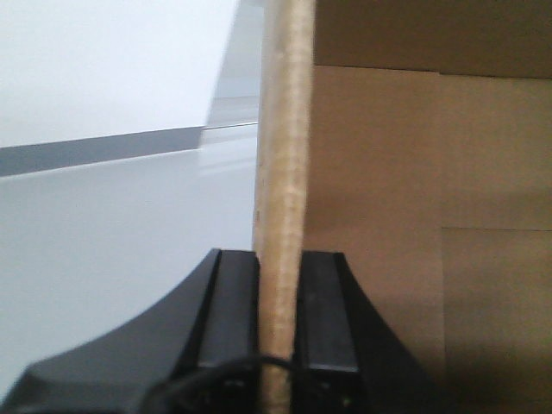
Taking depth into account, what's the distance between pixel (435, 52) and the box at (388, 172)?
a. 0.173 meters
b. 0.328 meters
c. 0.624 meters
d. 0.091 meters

d

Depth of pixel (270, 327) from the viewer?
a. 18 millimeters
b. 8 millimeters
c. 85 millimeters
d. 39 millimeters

c

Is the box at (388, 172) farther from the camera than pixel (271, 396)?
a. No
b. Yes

b

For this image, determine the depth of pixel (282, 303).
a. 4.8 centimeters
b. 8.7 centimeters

b

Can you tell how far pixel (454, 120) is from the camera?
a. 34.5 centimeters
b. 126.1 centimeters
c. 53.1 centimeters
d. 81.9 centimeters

a

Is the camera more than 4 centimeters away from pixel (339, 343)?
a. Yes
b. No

a

